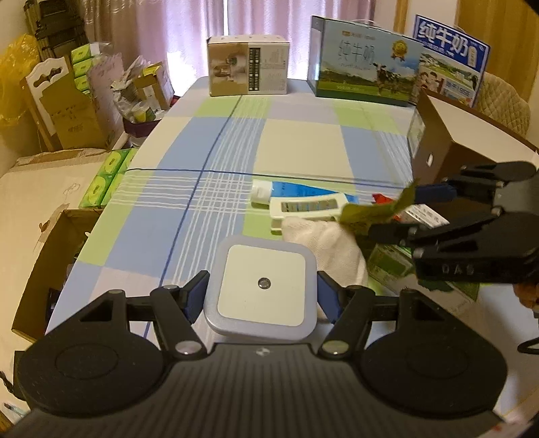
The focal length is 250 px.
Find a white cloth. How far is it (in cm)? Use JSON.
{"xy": [323, 246], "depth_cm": 19.7}
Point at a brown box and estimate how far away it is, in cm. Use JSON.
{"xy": [445, 134], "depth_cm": 23.4}
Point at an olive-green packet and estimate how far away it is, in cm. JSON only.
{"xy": [367, 215], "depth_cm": 19.4}
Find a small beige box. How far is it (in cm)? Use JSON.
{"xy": [248, 65], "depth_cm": 48.9}
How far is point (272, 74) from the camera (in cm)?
51.2
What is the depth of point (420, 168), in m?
0.32
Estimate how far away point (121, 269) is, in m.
0.23
